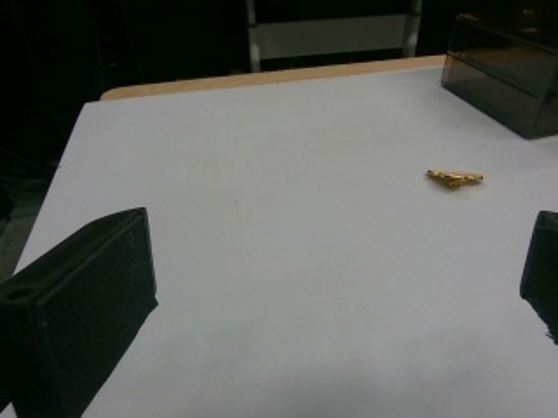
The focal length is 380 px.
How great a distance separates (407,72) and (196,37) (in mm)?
1402

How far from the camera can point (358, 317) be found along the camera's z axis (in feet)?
0.587

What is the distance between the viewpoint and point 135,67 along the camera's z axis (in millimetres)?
1462

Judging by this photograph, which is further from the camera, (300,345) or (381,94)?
(381,94)

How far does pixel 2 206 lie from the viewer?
1285 mm

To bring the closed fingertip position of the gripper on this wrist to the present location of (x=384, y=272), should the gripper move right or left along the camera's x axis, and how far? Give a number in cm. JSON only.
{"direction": "right", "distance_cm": 4.0}

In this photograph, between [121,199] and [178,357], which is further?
[121,199]

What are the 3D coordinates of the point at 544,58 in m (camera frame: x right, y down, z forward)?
(0.202, -0.114, 0.273)

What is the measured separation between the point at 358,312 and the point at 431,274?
4.8 centimetres

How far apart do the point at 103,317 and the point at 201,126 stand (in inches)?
11.59

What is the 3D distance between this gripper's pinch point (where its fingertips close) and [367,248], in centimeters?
10.8

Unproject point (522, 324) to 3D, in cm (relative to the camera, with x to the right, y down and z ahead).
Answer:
(11.4, 5.4, 17.0)

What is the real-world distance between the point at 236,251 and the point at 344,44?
1692 mm

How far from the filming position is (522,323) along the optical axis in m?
0.170

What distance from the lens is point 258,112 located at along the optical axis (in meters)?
0.366

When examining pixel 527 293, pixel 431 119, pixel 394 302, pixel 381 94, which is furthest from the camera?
pixel 381 94

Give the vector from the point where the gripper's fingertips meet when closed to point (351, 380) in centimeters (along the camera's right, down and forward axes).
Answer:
(1.4, 6.4, 4.3)

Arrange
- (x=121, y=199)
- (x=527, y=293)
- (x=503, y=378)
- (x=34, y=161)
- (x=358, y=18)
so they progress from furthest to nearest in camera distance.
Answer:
(x=358, y=18)
(x=34, y=161)
(x=121, y=199)
(x=503, y=378)
(x=527, y=293)

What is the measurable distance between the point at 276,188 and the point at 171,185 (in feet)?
0.248

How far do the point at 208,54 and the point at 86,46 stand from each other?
0.571 metres

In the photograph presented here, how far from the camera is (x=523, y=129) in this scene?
0.996 feet

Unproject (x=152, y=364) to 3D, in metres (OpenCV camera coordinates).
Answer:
(-0.055, 0.068, 0.167)

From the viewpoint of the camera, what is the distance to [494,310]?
0.177 m

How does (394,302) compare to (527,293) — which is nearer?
(527,293)

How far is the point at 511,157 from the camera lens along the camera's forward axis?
0.929 ft

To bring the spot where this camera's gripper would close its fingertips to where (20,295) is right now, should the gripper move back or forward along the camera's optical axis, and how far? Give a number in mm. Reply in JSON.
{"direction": "back", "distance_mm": 54}

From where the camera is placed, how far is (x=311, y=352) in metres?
0.166
